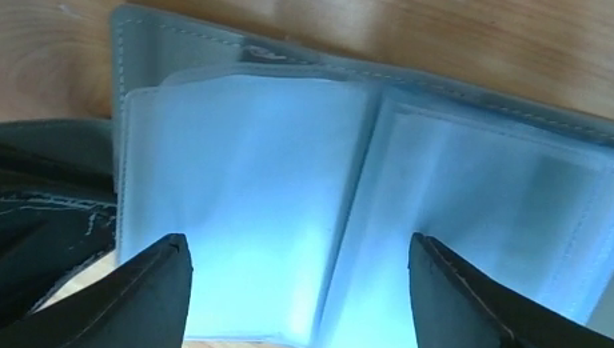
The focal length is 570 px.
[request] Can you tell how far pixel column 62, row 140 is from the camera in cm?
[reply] About 17.3 centimeters.
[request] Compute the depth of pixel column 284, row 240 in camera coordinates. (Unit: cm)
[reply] About 16.0 centimeters.
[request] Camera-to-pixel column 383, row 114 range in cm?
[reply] About 14.2 centimeters.
